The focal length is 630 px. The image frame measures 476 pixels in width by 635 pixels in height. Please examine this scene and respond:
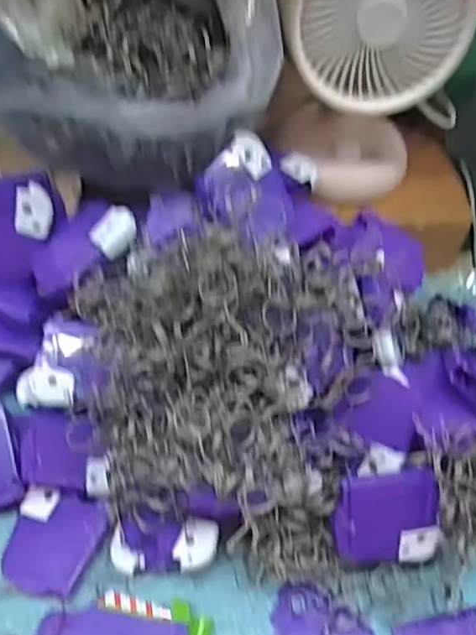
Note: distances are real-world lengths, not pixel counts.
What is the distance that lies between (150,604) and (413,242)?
0.959 ft

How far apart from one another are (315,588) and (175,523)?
0.09 meters

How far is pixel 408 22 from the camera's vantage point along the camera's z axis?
37.5cm

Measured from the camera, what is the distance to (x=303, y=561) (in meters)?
0.33

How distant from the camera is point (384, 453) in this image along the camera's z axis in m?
0.34

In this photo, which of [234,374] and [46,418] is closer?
[234,374]

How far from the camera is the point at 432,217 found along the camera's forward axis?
0.47 m

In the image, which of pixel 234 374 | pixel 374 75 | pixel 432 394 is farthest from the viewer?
pixel 374 75

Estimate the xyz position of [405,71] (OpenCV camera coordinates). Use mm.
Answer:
(103, -149, 394)

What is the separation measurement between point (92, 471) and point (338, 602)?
0.16 meters

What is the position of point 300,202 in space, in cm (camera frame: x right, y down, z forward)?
(4.3, -7.7, 43.5)

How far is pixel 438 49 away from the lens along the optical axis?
0.38 meters

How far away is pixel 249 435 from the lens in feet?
1.03

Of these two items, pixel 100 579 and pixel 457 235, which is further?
pixel 457 235

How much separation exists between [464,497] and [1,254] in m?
0.30

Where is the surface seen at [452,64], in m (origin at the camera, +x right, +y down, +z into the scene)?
(0.129, -0.151, 0.385)

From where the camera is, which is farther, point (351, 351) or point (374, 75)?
point (374, 75)

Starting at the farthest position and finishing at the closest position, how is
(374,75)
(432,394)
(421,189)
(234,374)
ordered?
1. (421,189)
2. (374,75)
3. (432,394)
4. (234,374)

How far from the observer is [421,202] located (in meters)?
0.47

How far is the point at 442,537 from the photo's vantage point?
334 millimetres

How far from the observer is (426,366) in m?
0.38

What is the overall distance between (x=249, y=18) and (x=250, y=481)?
0.24m

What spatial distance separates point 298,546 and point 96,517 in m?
0.12
